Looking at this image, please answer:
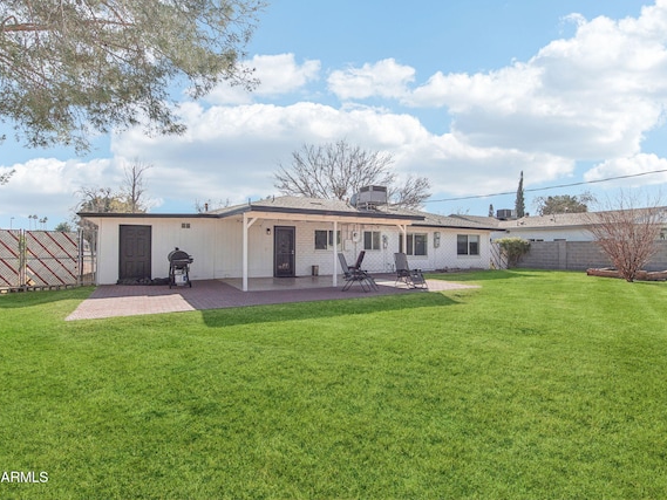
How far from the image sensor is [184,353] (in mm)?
4724

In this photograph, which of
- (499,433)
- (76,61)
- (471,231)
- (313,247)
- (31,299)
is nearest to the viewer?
(499,433)

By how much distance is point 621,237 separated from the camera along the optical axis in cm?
1365

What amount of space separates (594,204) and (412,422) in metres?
44.4

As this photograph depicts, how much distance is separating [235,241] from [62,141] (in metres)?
7.02

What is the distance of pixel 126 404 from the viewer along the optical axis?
11.0ft

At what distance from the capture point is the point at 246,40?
748cm

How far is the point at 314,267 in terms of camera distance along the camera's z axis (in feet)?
49.4

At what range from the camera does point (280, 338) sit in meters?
5.37

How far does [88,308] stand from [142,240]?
5.36 metres

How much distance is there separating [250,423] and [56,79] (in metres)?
6.51

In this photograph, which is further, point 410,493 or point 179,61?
point 179,61

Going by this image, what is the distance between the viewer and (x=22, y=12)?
5830mm

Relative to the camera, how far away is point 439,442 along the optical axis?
110 inches

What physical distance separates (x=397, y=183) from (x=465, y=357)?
27.1 metres

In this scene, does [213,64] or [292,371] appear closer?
[292,371]

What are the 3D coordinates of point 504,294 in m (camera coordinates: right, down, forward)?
(4.27, 1.11, 9.85)

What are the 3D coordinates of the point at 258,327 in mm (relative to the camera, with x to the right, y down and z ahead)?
(-1144, 1180, 6079)

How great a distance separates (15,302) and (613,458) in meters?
10.9

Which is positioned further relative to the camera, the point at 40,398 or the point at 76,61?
the point at 76,61

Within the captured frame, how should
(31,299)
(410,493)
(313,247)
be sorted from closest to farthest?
1. (410,493)
2. (31,299)
3. (313,247)

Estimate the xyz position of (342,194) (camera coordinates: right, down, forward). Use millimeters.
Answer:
(701, -4090, 29446)

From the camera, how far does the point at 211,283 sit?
12427 mm
